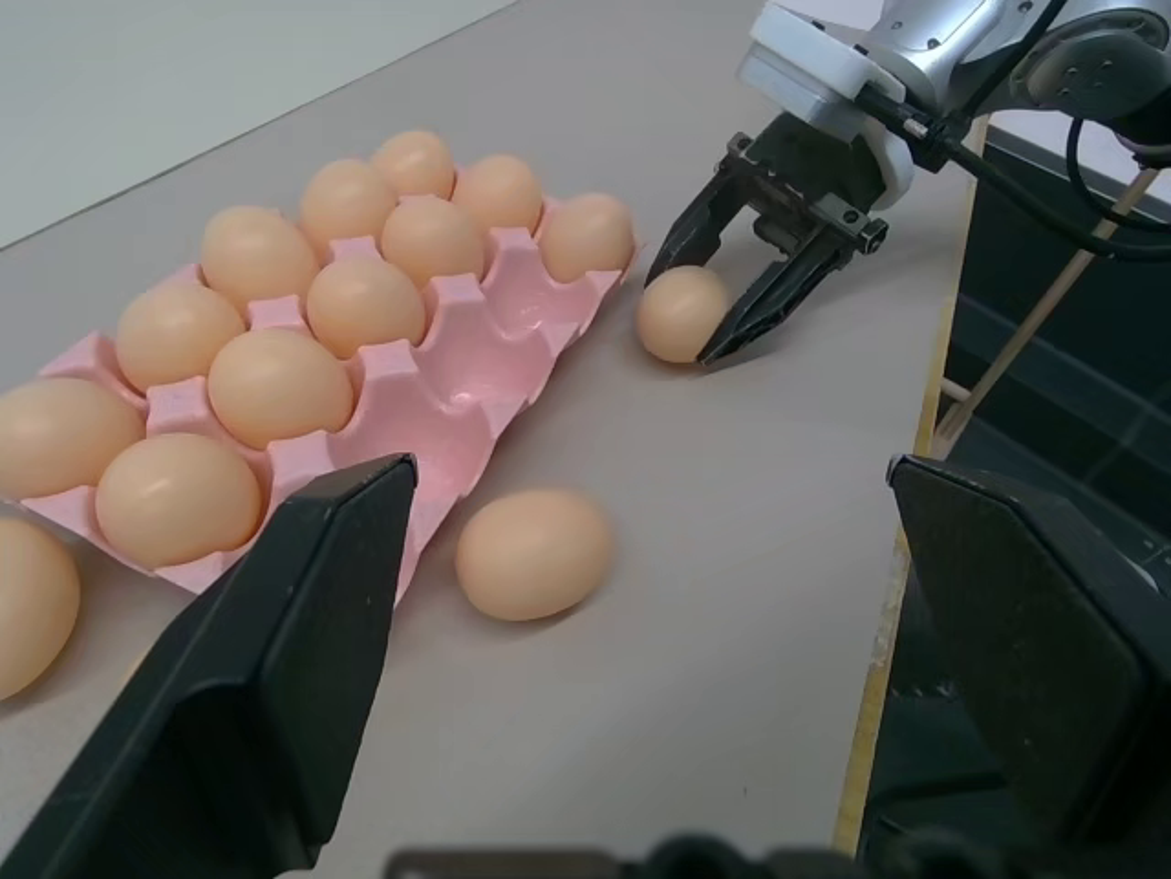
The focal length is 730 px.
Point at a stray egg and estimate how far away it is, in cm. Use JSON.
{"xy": [535, 552], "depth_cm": 19.7}
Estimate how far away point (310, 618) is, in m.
0.07
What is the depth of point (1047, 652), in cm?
6.9
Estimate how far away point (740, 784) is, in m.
0.19
